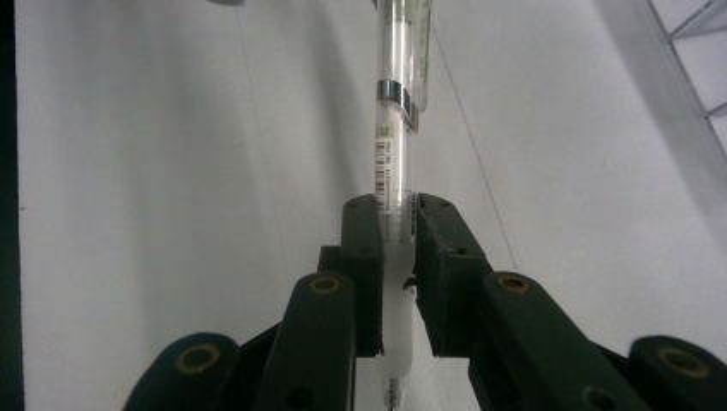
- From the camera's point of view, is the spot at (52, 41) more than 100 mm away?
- Yep.
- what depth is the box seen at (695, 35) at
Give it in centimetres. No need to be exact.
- 17 cm.
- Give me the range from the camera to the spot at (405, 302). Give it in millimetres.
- 89 mm.
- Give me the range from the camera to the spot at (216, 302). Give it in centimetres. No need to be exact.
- 15 cm.
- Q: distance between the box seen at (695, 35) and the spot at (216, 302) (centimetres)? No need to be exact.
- 25 cm.
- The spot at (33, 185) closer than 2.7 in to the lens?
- Nope.
